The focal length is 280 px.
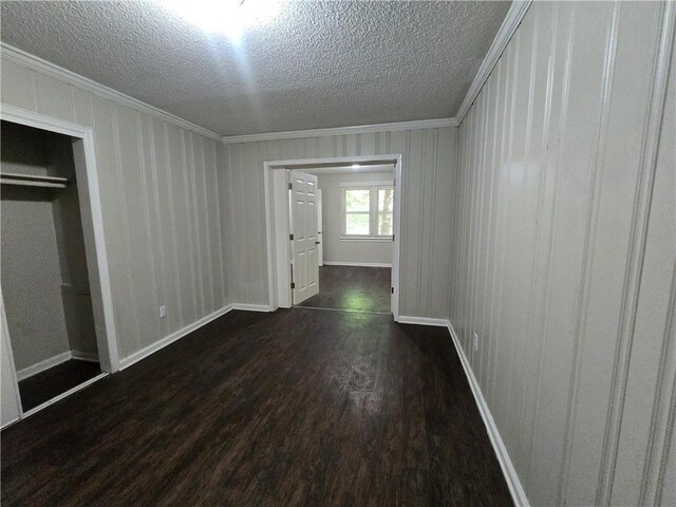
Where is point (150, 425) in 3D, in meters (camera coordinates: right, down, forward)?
(-1.21, 1.10, 1.80)

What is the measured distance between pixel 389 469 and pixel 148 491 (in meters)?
1.20

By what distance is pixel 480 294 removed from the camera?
203cm

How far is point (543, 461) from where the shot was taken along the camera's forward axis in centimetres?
111

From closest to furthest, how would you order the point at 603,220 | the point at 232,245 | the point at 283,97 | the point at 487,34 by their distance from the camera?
the point at 603,220 < the point at 487,34 < the point at 283,97 < the point at 232,245

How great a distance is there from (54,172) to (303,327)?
2771 mm

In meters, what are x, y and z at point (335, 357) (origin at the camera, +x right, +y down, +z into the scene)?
(-0.02, 0.98, 2.64)

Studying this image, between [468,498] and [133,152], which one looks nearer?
[468,498]

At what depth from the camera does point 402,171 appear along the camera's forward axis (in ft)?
10.7

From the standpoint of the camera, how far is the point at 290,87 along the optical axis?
2277 millimetres

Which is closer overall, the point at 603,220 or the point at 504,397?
the point at 603,220

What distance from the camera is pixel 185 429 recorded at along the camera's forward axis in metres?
1.77

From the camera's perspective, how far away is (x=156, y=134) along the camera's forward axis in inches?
109

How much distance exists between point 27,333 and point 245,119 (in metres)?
2.78

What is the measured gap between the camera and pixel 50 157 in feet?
8.11

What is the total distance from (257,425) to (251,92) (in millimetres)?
2539

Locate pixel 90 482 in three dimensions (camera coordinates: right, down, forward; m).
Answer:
(-1.25, 1.16, 1.42)

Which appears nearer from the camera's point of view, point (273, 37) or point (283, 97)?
point (273, 37)

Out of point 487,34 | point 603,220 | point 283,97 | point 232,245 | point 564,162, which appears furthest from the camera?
point 232,245

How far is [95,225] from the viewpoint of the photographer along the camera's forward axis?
7.45 ft

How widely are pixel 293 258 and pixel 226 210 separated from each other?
3.63 feet

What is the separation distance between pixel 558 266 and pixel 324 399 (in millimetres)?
1689

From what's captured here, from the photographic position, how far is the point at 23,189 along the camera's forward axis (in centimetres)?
236
